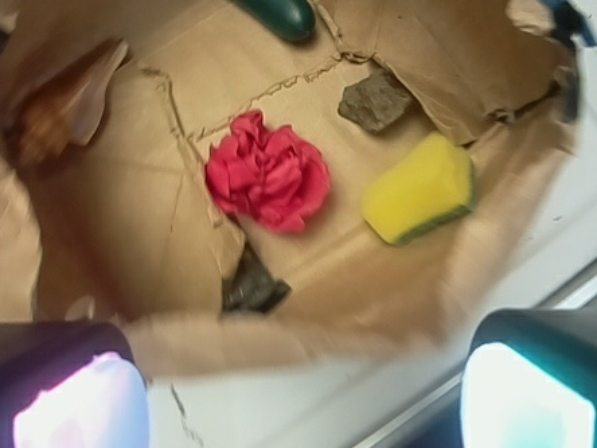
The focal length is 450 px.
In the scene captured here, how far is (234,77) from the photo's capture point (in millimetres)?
259

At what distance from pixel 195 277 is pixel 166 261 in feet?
0.064

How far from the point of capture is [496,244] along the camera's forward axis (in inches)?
5.44

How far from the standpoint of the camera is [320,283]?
0.822 feet

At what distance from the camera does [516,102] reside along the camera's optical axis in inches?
9.07

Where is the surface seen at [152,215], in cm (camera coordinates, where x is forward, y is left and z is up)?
(25.4, 8.4, 0.4)

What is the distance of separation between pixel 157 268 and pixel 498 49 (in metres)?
0.224

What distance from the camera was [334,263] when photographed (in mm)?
253

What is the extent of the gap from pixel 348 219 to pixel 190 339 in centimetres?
14.3

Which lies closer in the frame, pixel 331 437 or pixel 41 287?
pixel 41 287

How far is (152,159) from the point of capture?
0.256m

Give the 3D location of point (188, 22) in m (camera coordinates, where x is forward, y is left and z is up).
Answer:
(0.261, 0.067, 0.123)

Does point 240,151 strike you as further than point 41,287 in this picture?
Yes

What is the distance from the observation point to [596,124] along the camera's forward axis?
0.863 ft

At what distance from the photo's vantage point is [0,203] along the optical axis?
0.158m

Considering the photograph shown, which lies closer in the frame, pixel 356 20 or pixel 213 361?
pixel 213 361

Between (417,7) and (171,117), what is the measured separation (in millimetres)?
163

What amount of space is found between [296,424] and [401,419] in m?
0.059

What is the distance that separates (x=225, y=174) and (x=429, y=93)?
12.7 centimetres

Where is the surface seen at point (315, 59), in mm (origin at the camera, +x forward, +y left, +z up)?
(260, -10, 98)

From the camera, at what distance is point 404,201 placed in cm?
23.1
